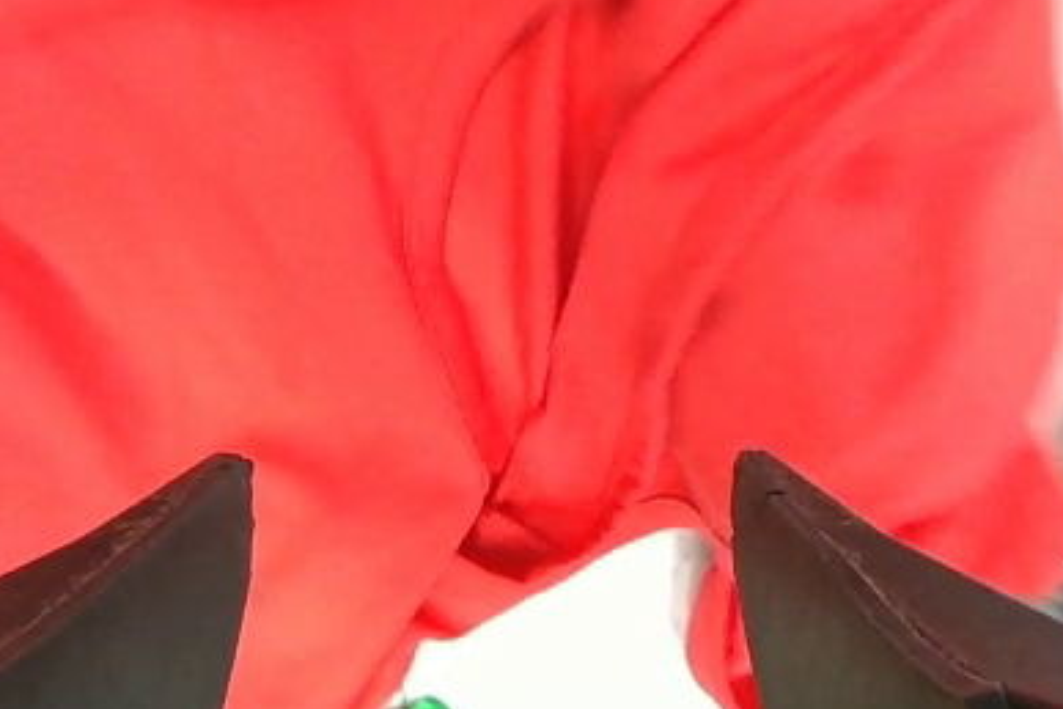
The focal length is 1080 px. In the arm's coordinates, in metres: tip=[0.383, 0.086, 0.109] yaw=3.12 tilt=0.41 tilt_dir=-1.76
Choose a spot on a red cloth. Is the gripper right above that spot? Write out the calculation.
Red cloth: at (479, 97)
Going straight down, the gripper lands at: (471, 240)
Error right in the picture ≈ 0.002 m
Error up in the picture ≈ 0.030 m
Picture right, in the arm's axes = (cos(yaw), sin(yaw)) = (cos(3.12), sin(3.12)) = (-1.000, 0.022)
Picture up, in the arm's axes = (-sin(yaw), cos(yaw)) = (-0.022, -1.000)
Move = error right * picture right + error up * picture up = 0.002 * (-1.000, 0.022) + 0.030 * (-0.022, -1.000) = (-0.003, -0.030) m
Target = tip + move = (0.383, 0.086) + (-0.003, -0.030) = (0.380, 0.056) m
Distance to move = sqrt((-0.003)^2 + (-0.030)^2) = 0.030 m
Lined up (within 0.02 m)? 0.030 >= 0.02, so no
